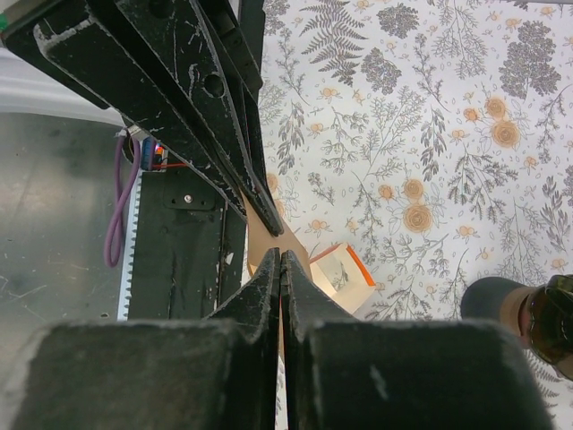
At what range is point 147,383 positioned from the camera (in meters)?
0.030

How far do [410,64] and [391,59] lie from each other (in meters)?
0.029

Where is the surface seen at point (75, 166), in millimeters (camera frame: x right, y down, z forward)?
(-290, -69, 482)

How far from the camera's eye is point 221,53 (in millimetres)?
149

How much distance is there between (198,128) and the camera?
0.481ft

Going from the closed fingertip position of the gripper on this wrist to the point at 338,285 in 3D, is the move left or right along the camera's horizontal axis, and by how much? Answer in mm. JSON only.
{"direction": "right", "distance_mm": 73}

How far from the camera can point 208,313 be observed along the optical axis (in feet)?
1.492

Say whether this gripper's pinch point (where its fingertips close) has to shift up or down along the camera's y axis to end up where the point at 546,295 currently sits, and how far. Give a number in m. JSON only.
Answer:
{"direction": "down", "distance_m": 0.054}

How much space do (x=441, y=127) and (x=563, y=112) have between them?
0.597 feet

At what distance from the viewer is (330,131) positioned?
49.7 centimetres

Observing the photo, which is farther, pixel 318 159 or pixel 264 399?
pixel 318 159

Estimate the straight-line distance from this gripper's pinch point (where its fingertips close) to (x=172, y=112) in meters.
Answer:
0.073

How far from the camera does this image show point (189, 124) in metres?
0.143

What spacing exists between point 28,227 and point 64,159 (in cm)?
10.3

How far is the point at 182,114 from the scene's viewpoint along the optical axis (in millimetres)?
140

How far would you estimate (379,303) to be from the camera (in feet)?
1.512

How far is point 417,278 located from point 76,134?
510mm

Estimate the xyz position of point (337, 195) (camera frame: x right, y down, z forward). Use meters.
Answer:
(0.071, -0.028, 0.483)

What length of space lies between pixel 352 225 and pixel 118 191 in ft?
1.055

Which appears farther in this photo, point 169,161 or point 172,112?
point 169,161

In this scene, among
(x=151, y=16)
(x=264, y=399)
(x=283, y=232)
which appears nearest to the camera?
(x=264, y=399)

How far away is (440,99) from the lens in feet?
1.660

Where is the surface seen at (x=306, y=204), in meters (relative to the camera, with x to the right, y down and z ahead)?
(0.030, -0.016, 0.481)

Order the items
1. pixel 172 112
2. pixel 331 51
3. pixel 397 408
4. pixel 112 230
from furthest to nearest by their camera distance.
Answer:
pixel 331 51 → pixel 112 230 → pixel 172 112 → pixel 397 408

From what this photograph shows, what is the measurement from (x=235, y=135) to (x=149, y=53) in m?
0.044

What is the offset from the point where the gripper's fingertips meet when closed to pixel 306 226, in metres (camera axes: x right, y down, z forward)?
(0.031, -0.004, 0.326)
